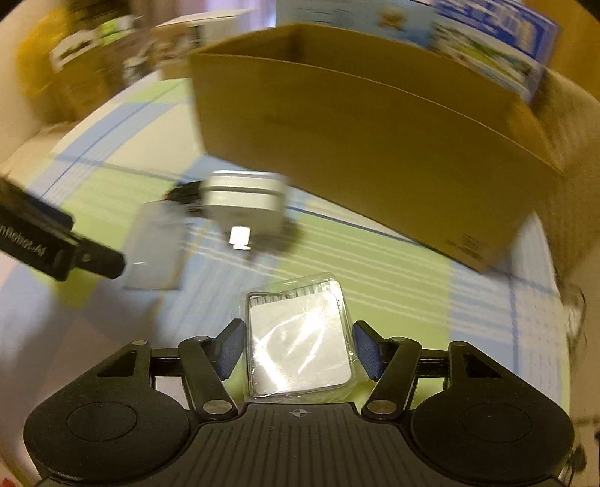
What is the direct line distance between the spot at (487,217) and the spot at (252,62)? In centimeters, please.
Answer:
roughly 22.2cm
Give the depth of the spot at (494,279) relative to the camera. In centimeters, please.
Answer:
roughly 22.5cm
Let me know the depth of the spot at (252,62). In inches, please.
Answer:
roughly 7.1in
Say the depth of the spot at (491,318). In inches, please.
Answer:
roughly 8.0in
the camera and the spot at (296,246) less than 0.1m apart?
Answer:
no
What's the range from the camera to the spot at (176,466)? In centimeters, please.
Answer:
roughly 3.7cm
